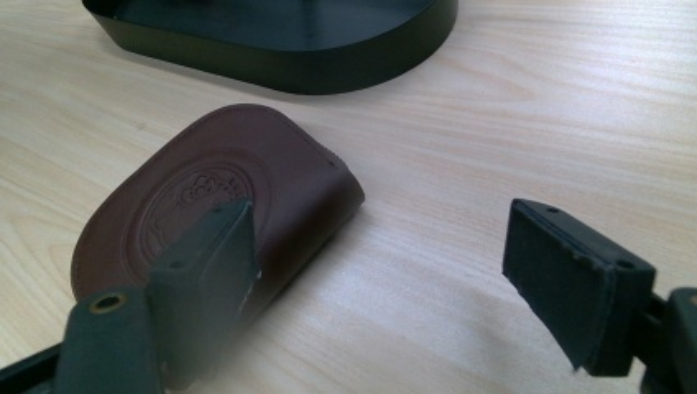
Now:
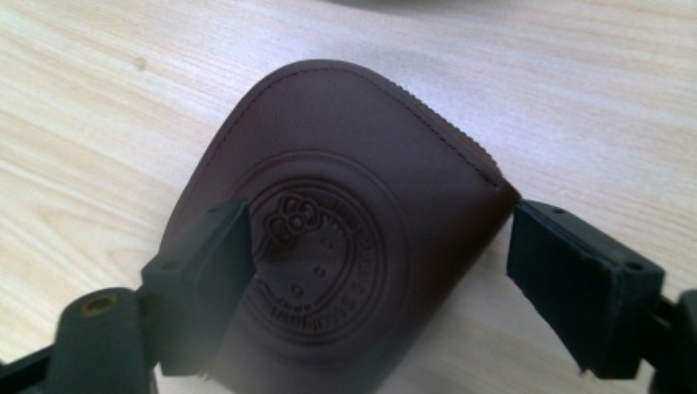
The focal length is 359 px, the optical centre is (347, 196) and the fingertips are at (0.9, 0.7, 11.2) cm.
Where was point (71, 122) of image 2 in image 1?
[74, 158]
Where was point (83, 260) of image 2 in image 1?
[25, 253]
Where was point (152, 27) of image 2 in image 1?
[158, 108]
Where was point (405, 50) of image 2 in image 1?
[313, 123]
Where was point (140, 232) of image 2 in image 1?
[80, 229]
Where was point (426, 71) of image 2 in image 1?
[324, 134]
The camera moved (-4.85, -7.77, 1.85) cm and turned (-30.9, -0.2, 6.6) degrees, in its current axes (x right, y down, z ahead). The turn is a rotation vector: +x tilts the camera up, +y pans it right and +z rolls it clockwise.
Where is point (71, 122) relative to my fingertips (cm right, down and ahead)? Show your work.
Match in image 1: (74, 158)
Lens distortion: small
Corrected for the turn = (74, 158) rotated by (30.9, 0.2, -6.6) degrees = (3, -29)
Disparity in y = -29 - 122 = -151 px
Pixels from centre = -29 - 196 = -225 px
Depth = (focal length * move down - pixels from centre * move ahead) / disparity = (359 * (-7.77) - (-225) * 1.85) / (-151) = (-2789.43 - (-416.25)) / (-151) = -2373.18 / (-151) = 15.7 cm
Right of the camera = (x - centre x) * depth / focal length = (71 - 347) * 15.7 / 359 = -12.1 cm
Down from the camera = (y - centre y) * depth / focal length = (122 - 196) * 15.7 / 359 = -3.2 cm
From the fingertips = (right, down, depth) - fingertips = (-12.1, -3.2, 15.7) - (0.9, 0.7, 11.2) = (-13.0, -3.9, 4.5) cm
Between the fingers? no
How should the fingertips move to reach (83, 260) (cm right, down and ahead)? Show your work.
Match in image 1: (25, 253)
Lens distortion: small
Corrected for the turn = (25, 253) rotated by (30.9, 0.2, -6.6) degrees = (14, 92)
Disparity in y = 92 - 260 = -168 px
Pixels from centre = 92 - 196 = -104 px
Depth = (focal length * move down - pixels from centre * move ahead) / disparity = (359 * (-7.77) - (-104) * 1.85) / (-168) = (-2789.43 - (-192.4)) / (-168) = -2597.03 / (-168) = 15.5 cm
Right of the camera ~ -11.6 cm
Down from the camera ~ 2.8 cm
From the fingertips = (right, down, depth) - fingertips = (-11.6, 2.8, 15.5) - (0.9, 0.7, 11.2) = (-12.5, 2.1, 4.3) cm
Between the fingers? no
